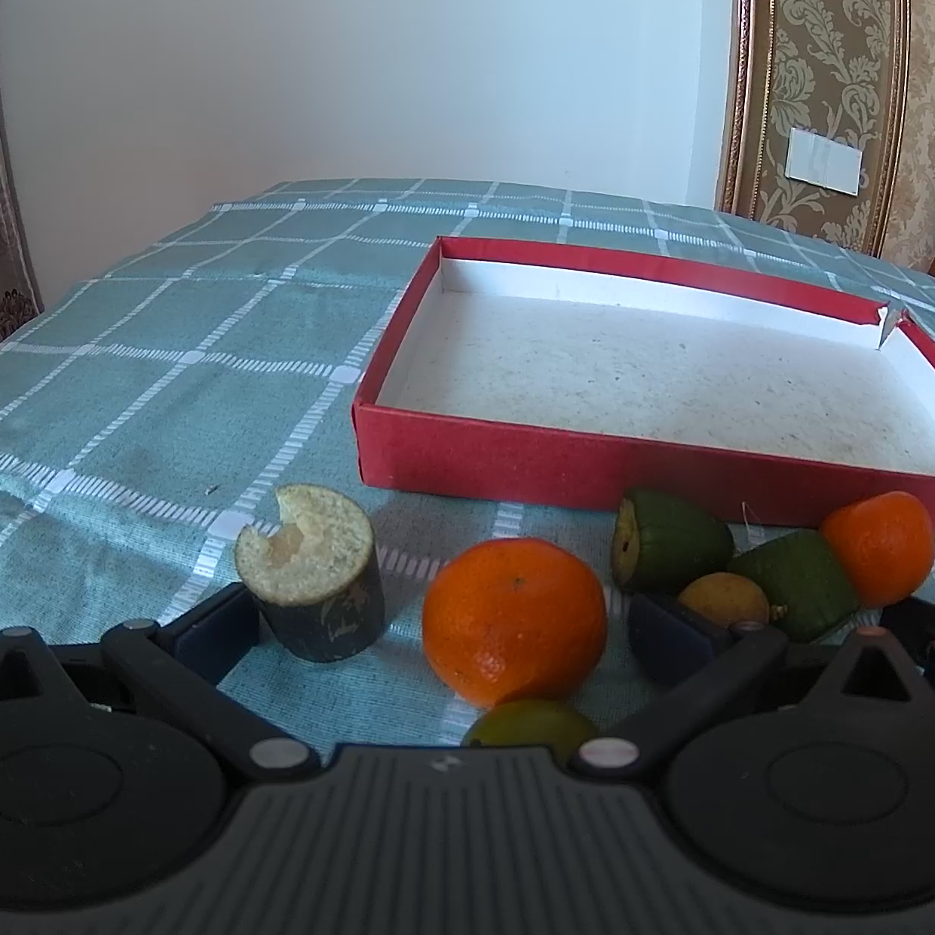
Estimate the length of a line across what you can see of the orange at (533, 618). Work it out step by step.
Real span ≈ 4.2 cm
Edge pixels: (422, 630), (605, 611)
Apparent span = √((605 − 422)² + (630 − 611)²) = 184 px
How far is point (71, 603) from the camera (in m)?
0.148
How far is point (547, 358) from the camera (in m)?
0.264
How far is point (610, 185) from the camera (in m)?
0.819
